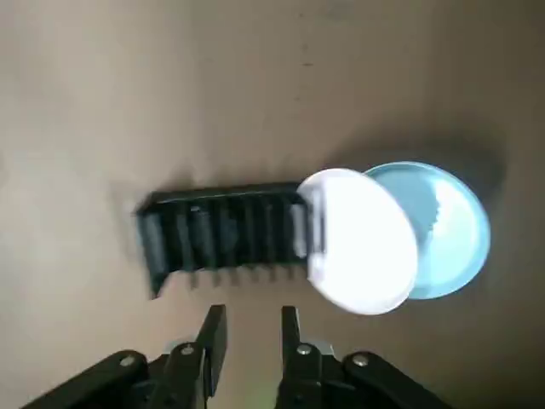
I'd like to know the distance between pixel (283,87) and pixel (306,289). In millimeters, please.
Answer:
About 311 millimeters.
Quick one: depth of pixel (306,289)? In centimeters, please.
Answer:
About 53.4 centimeters.
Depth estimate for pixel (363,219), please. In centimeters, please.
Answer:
About 41.1 centimeters.
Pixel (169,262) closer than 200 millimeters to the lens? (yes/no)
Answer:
No.
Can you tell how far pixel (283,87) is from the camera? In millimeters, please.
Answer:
About 432 millimeters.
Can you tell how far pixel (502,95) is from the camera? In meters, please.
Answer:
About 0.449 meters.
